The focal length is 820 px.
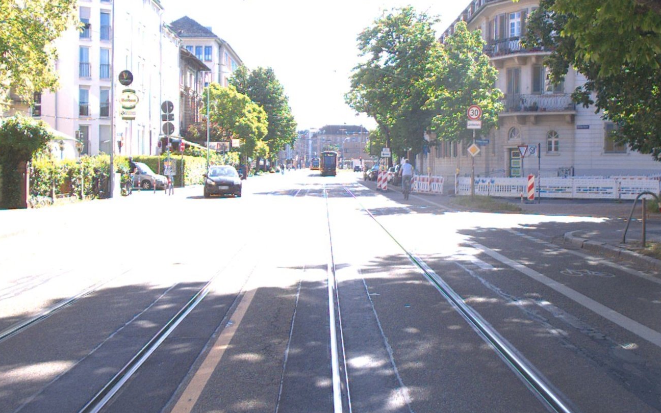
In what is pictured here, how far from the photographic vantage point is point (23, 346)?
279 inches

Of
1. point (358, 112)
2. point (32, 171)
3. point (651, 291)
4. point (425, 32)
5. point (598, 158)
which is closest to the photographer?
point (651, 291)

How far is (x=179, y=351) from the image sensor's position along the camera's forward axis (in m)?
7.06

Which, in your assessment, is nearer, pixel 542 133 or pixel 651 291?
pixel 651 291

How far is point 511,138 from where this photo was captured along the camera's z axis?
164 ft

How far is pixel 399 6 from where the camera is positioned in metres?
58.9

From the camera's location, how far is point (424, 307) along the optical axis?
911 centimetres

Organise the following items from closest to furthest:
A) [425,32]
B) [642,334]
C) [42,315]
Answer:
[642,334], [42,315], [425,32]

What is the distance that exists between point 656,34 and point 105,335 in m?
13.9

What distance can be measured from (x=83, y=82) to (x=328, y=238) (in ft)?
151

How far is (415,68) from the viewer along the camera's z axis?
178 ft

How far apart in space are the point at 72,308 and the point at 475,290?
4796 mm

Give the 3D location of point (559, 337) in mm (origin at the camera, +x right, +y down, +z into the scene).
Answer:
(2069, 1127, 7477)

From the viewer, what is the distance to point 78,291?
10.2m

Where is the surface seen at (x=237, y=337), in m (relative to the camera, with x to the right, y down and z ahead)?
(-0.84, 1.13, 7.55)

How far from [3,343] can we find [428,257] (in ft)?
27.2

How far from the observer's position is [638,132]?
30945 mm

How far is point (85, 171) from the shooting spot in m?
32.8

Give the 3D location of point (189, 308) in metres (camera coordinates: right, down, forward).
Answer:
(-1.55, 1.07, 9.18)

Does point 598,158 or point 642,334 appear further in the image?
point 598,158

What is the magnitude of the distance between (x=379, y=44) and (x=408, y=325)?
51147 millimetres

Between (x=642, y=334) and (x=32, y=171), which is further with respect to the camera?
(x=32, y=171)

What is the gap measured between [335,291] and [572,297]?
286cm
